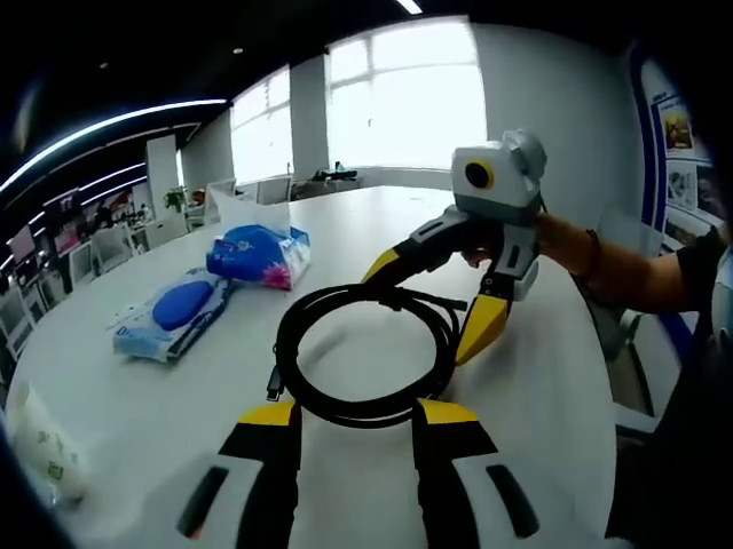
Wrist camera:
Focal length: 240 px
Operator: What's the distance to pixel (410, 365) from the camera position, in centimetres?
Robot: 18.6
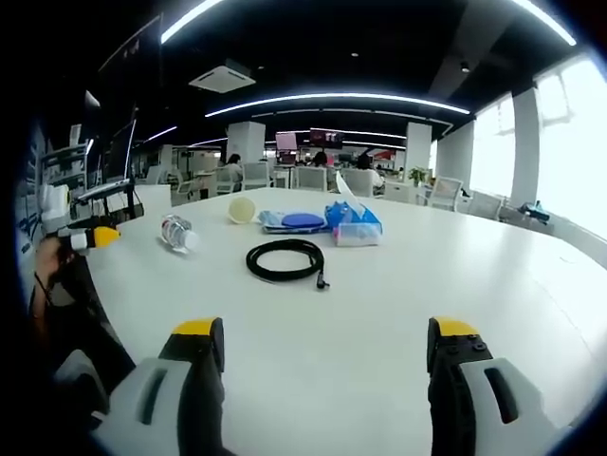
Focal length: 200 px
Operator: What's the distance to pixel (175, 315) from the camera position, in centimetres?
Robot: 17.3
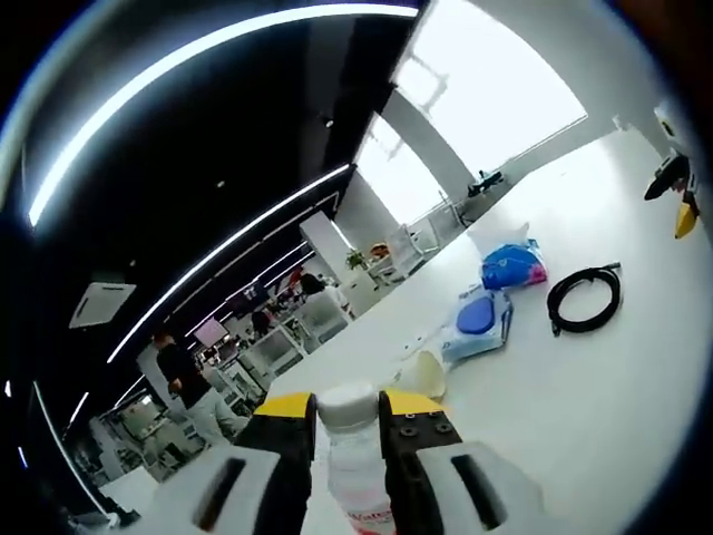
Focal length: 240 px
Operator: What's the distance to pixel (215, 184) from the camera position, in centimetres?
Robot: 288.5
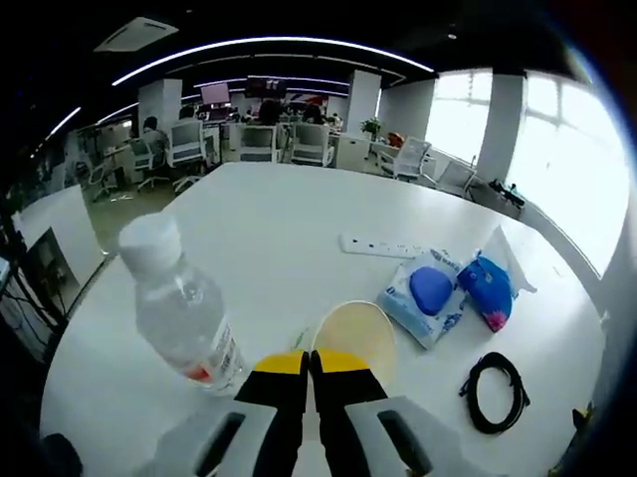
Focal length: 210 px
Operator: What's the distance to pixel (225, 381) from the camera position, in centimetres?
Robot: 13.6
